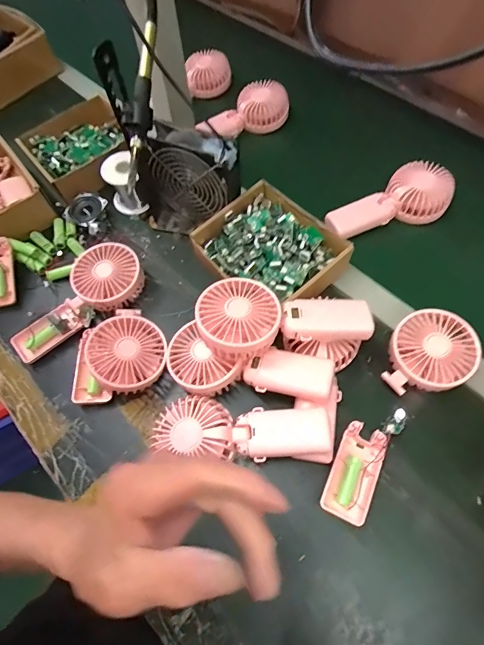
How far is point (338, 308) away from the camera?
40.3cm

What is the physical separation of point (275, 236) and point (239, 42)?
16.95 inches

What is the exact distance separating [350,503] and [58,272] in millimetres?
461

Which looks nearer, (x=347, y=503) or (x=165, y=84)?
(x=347, y=503)

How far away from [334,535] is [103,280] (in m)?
0.391

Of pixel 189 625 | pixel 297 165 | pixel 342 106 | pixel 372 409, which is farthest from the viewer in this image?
pixel 297 165

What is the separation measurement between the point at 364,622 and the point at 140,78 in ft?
1.914

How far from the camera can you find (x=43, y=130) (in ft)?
2.046

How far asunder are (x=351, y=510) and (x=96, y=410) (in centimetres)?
30.2

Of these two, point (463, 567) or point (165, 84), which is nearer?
point (463, 567)

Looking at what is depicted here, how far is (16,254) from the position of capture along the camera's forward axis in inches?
20.55

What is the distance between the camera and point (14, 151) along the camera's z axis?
59.3 cm

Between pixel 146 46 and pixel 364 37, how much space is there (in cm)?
51.9

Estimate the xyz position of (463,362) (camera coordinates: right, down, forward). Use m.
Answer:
(0.236, 0.043, 0.401)

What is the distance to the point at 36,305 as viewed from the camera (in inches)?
20.36

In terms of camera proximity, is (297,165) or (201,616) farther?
(297,165)

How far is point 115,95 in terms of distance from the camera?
39.9cm

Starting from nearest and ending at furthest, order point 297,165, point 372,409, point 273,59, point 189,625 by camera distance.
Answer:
1. point 189,625
2. point 372,409
3. point 273,59
4. point 297,165

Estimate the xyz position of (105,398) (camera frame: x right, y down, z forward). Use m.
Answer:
(-0.160, 0.089, 0.444)

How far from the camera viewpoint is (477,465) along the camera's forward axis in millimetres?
394

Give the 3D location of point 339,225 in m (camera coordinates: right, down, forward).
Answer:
(0.136, -0.136, 0.525)

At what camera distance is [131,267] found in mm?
483

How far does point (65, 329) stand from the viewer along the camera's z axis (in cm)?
47.5
